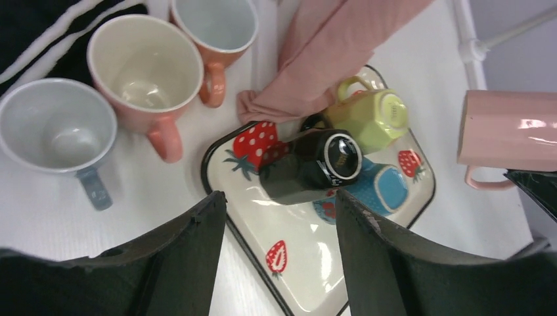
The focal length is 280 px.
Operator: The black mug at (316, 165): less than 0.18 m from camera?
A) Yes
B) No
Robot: B) No
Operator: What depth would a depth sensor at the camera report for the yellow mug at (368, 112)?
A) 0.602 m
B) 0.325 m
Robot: B) 0.325 m
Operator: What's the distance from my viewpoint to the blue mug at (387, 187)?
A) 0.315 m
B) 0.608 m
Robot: A) 0.315 m
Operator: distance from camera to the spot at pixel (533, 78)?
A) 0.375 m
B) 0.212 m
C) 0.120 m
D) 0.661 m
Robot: D) 0.661 m
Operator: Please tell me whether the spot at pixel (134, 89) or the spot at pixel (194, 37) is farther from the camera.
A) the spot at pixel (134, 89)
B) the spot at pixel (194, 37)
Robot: A) the spot at pixel (134, 89)
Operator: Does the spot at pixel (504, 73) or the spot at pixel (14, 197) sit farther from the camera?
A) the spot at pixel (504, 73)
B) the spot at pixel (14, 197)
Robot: A) the spot at pixel (504, 73)
